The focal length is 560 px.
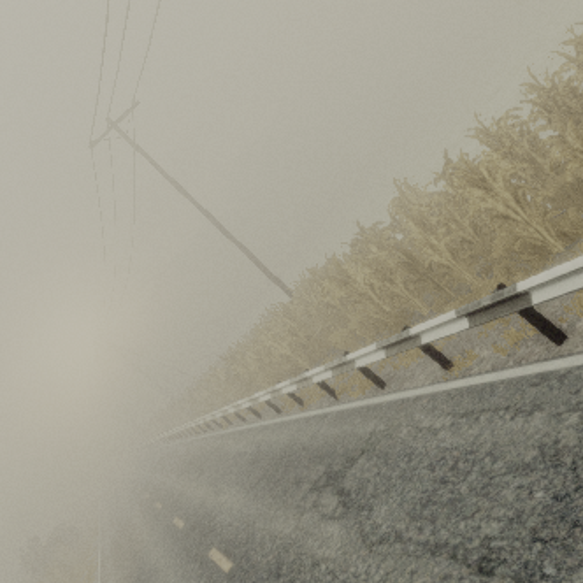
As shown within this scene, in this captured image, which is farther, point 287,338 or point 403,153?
point 403,153

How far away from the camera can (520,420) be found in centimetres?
576

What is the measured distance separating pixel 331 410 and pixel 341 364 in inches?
70.9

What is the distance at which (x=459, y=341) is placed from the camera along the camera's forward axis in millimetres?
9147

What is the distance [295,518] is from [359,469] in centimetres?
133

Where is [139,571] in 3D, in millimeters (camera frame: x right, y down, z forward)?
(-4281, 7902, 14694)

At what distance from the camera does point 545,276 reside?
5667mm

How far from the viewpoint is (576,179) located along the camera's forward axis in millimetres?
9481

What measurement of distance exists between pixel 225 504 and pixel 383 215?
84.5ft

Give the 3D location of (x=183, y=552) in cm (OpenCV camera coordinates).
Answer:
(-250, 601, 1218)

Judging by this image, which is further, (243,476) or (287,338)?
(287,338)

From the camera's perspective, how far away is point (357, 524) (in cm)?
663

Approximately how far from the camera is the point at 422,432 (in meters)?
7.24

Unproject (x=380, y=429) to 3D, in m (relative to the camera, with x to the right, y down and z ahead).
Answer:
(1.25, 2.07, 8.45)

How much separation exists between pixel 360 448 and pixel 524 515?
3.95 m

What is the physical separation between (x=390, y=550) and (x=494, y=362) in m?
2.96

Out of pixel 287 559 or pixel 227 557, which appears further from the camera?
pixel 227 557

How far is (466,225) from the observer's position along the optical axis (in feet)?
33.5

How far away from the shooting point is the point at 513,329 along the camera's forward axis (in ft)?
24.7

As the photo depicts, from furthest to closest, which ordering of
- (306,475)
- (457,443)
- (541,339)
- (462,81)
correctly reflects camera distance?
(462,81), (306,475), (541,339), (457,443)

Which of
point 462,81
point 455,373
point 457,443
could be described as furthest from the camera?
point 462,81
